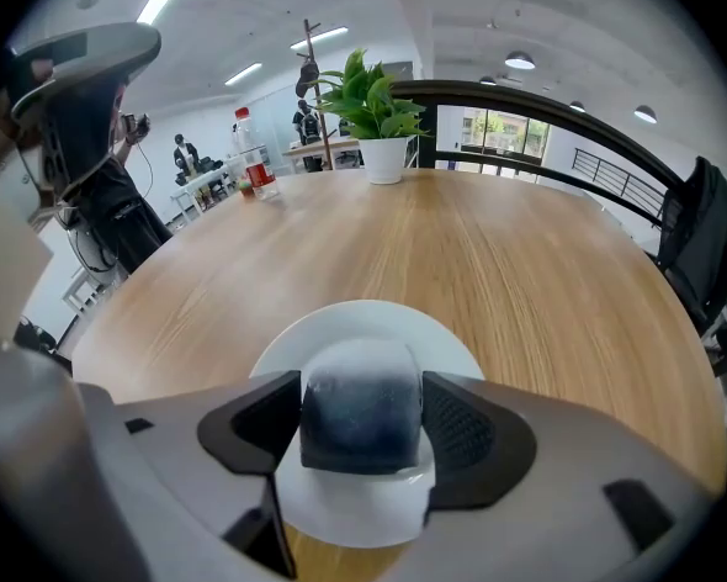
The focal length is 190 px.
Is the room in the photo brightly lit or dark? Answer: Brightly lit
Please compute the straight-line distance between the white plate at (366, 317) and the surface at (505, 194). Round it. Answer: approx. 0.42 meters
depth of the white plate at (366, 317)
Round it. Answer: approx. 0.14 meters
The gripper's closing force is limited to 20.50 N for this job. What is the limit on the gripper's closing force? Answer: 20.50 N
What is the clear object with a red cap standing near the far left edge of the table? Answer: It is a plastic bottle.
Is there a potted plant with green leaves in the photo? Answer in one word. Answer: Yes
